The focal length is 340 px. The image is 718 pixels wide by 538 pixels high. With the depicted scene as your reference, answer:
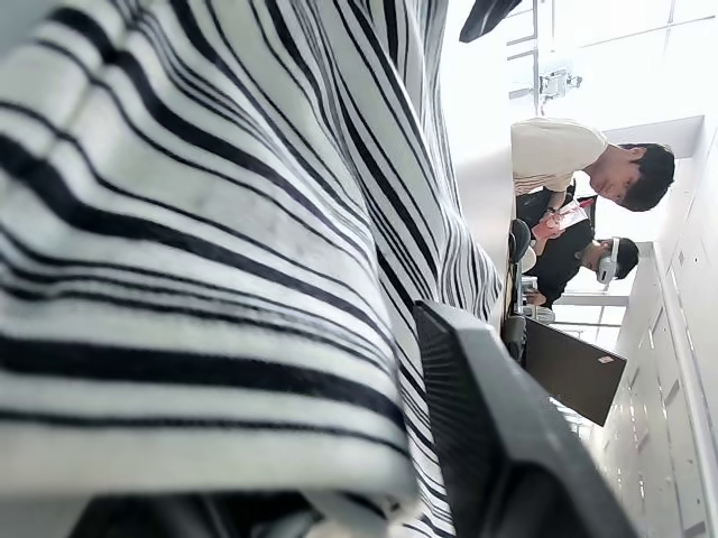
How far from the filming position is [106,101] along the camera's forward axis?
0.067 m

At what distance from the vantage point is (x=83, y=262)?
0.201 ft

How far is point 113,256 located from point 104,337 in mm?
16

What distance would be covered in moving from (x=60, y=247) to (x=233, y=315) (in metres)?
0.032

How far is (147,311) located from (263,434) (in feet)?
0.101

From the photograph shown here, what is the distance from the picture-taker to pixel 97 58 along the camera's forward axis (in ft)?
0.216

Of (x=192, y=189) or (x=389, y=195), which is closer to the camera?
(x=192, y=189)

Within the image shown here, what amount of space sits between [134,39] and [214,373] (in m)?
0.071

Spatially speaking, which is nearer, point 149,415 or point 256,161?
point 149,415

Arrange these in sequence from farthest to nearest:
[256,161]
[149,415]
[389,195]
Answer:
[389,195] > [256,161] > [149,415]

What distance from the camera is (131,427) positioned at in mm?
56

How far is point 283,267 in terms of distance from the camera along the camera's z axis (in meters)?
0.075

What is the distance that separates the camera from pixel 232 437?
0.199 ft

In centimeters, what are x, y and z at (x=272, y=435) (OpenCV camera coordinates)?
(-1.6, 2.7, 6.4)

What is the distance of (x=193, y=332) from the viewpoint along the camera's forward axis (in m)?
0.064

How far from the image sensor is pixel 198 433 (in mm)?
59

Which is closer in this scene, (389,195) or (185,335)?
(185,335)

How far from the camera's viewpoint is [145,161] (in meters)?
0.071

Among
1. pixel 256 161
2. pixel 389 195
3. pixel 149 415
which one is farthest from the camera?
pixel 389 195

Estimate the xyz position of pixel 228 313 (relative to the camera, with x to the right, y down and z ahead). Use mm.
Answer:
(-26, 5, 69)

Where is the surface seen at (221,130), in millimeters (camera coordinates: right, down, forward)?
(-31, -36, 77)

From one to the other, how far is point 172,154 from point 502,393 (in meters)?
0.082

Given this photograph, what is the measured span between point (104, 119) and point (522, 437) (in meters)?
0.096
